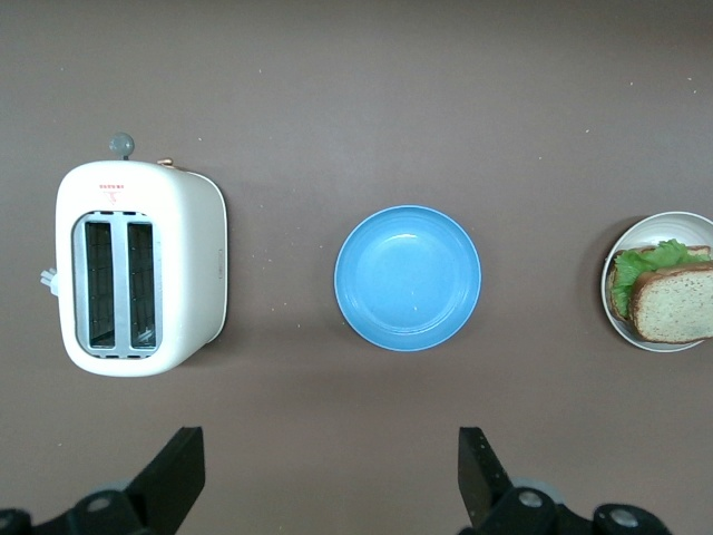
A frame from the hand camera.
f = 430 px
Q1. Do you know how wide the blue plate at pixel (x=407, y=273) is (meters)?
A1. The blue plate at pixel (x=407, y=273): about 0.198 meters.

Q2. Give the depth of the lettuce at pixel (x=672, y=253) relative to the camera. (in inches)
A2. 22.6 inches.

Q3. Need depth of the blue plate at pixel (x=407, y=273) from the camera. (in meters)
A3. I'd say 0.599 meters.

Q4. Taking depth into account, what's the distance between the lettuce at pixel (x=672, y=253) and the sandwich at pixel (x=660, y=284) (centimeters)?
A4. I get 5.6 centimeters.

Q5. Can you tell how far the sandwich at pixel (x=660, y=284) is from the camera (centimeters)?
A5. 55.2 centimeters.

